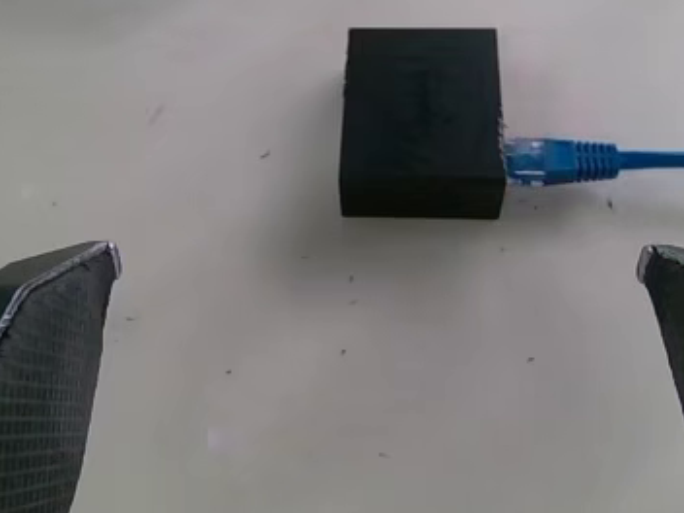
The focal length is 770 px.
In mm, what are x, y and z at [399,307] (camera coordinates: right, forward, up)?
(13, 181, -12)

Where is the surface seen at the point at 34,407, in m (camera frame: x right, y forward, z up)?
(-0.030, 0.073, -0.014)

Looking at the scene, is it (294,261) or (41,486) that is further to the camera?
(294,261)

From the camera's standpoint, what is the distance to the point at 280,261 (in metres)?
0.19

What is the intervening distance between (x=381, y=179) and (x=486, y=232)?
29mm

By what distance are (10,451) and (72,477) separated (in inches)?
0.62

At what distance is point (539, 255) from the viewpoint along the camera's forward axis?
0.18m

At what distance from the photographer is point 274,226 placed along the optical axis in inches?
7.66

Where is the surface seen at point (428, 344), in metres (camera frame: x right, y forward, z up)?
(0.020, 0.176, -0.020)

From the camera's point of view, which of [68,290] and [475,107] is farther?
[475,107]

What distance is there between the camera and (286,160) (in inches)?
8.07

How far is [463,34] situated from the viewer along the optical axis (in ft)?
0.66

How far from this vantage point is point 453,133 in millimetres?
187

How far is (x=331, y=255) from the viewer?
0.622ft

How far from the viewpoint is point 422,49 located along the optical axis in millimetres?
200

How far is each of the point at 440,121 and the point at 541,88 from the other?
41mm

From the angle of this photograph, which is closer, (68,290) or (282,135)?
(68,290)

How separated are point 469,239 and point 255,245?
0.173ft

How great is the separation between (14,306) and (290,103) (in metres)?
0.15

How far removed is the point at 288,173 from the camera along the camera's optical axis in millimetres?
203

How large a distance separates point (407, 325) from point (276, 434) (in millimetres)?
39
